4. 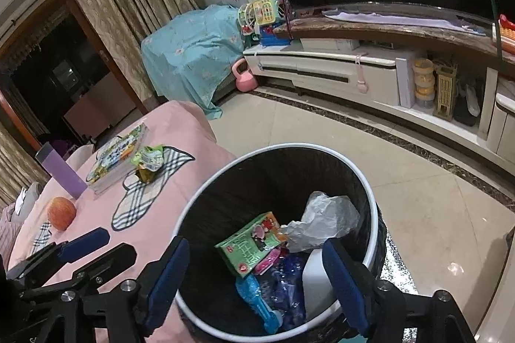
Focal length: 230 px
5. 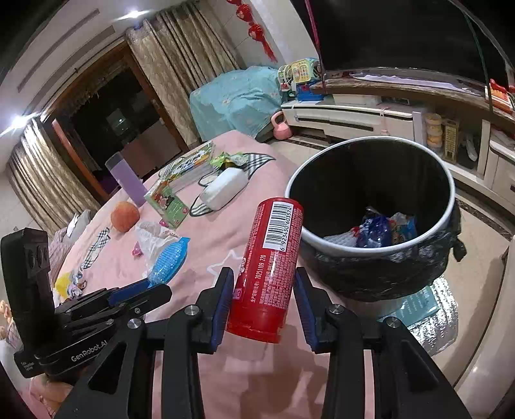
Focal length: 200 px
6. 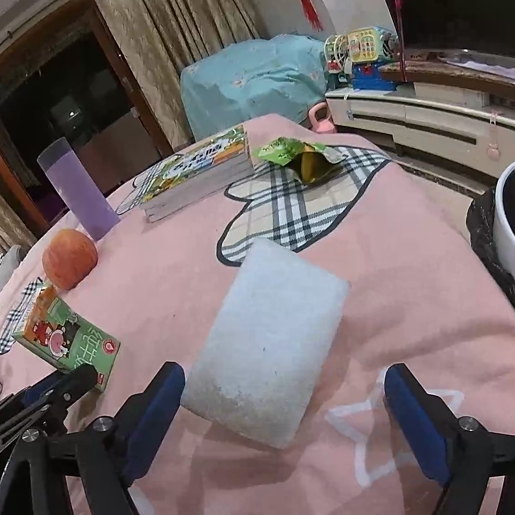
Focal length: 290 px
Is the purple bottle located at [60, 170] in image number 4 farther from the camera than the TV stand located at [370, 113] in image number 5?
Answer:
Nope
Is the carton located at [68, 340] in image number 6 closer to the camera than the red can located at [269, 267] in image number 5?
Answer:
Nope
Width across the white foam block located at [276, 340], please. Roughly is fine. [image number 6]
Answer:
Approximately 5 centimetres
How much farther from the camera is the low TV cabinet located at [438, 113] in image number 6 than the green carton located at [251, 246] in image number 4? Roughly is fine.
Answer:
54 centimetres
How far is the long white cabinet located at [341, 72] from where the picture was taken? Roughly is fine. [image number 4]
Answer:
Approximately 89 centimetres
